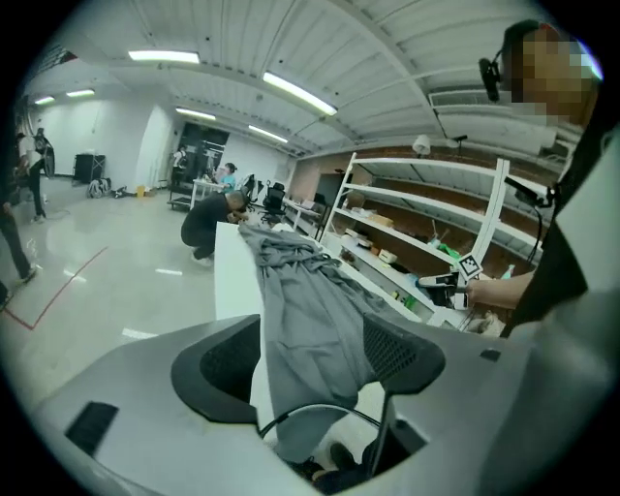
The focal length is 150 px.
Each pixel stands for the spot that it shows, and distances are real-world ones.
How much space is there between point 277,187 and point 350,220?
8.166 feet

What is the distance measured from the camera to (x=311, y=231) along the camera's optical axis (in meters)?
3.85

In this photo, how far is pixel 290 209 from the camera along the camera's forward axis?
5.46 m

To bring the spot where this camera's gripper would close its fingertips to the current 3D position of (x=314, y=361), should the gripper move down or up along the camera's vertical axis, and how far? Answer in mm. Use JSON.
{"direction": "down", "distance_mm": 135}

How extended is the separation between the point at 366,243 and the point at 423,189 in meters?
1.18

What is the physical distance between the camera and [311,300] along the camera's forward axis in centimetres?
34.1

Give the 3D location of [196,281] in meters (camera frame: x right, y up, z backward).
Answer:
(-1.124, -0.342, -1.163)

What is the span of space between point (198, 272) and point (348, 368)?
1652 millimetres

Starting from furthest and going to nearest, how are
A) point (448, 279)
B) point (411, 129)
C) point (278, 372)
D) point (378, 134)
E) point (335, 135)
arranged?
point (335, 135) → point (378, 134) → point (411, 129) → point (448, 279) → point (278, 372)

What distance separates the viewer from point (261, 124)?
353.0 cm

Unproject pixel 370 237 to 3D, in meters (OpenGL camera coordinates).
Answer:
(0.989, 0.140, -2.440)

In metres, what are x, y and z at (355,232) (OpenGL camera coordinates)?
(0.684, 0.213, -2.352)

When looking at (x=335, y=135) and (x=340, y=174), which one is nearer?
(x=340, y=174)

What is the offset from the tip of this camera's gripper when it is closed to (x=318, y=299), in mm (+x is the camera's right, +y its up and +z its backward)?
(4, -82, -244)

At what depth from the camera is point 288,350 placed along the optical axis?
20.5 centimetres

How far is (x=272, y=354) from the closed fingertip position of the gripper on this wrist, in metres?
0.16

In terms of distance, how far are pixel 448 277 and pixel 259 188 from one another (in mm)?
5435

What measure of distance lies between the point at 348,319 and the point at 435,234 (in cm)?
183.4

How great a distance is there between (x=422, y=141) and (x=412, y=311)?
2.07 meters

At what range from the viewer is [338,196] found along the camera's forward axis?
2.34 meters

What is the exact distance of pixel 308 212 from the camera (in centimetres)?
351.3

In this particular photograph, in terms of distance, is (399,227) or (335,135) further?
(335,135)

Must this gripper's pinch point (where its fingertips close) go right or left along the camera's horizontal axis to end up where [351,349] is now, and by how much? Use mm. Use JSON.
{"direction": "right", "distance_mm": 65}

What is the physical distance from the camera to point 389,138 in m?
2.20

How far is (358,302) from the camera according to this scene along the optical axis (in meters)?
0.40

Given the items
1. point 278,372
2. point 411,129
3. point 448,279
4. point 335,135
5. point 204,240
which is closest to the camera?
point 278,372

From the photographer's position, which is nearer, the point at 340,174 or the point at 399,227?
the point at 399,227
